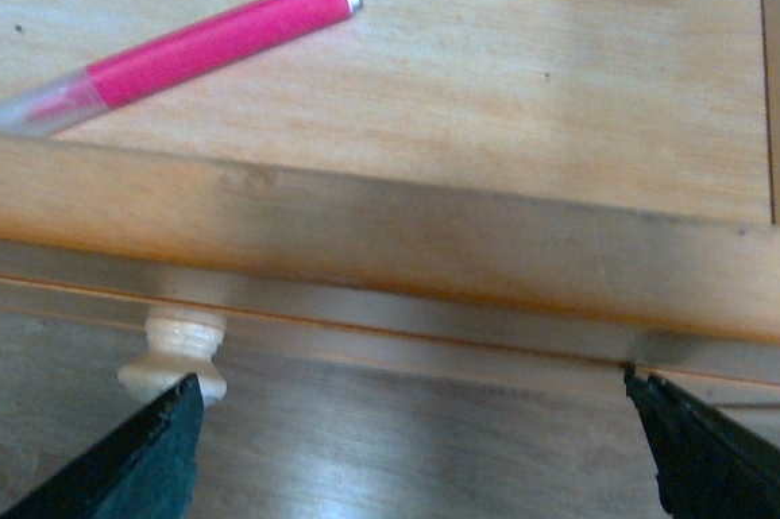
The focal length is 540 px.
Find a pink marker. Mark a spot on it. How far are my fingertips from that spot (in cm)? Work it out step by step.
Where the fingertips would meet: pixel (410, 387), depth ≈ 10.0 cm
Pink marker: pixel (323, 0), depth ≈ 18.4 cm
Ahead = object depth - fingertip depth = 18.4 - 10.0 = 8.4 cm
Right of the fingertips ≈ -2.3 cm
Down from the fingertips ≈ -11.4 cm
Straight-line distance = √(ahead² + right² + down²) = √(8.4² + (-2.3)² + (-11.4)²) = 14.3 cm
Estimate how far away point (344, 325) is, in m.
0.10
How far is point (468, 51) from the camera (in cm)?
18.6
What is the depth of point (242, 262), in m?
0.07
